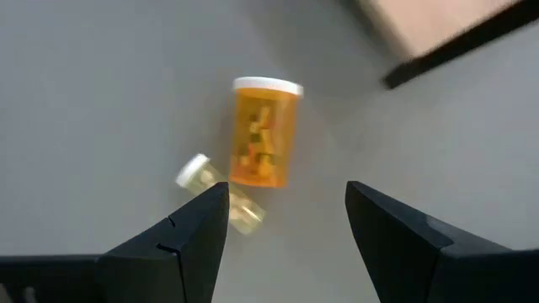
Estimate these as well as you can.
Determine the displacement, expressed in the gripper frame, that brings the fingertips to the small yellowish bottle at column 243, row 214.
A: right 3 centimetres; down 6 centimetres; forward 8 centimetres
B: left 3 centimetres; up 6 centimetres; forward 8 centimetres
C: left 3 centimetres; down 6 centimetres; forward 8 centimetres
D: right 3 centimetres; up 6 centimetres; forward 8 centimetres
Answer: C
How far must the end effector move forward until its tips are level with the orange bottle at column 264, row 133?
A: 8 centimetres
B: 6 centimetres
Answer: A
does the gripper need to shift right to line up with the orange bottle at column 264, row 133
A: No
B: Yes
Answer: A
